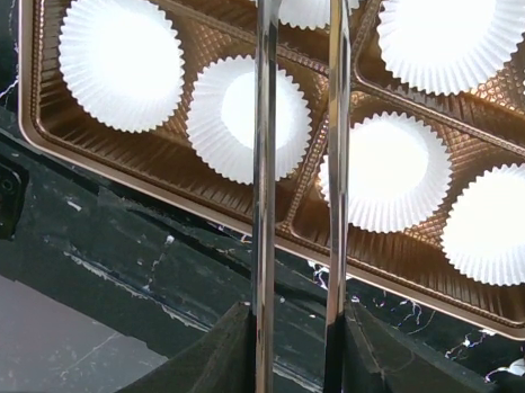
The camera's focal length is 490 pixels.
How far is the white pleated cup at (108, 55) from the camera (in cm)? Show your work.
Actual size ~ 7.0 cm
Edge pixels: (60, 35), (182, 86)
Size in the image = sqrt((182 - 60)**2 + (86 - 35)**2) = 132 px
Distance = focal length * actual size / size in the image = 490 * 7.0 / 132 = 26.0 cm
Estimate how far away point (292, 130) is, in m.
0.270
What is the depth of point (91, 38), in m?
0.262
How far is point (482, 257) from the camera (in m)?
0.292
